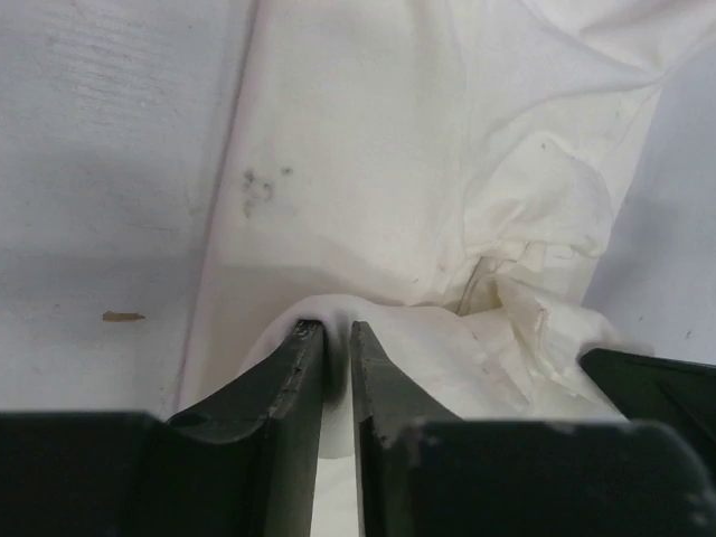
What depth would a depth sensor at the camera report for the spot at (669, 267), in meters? The spot at (669, 267) sits about 0.40 m away.
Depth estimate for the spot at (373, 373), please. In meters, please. 0.10 m from the camera.
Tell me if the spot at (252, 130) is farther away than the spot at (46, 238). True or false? true
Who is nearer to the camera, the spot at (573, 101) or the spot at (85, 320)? It looks like the spot at (85, 320) is nearer.
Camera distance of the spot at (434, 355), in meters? That's 0.20 m.
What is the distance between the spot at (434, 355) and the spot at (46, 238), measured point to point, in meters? Approximately 0.14 m.
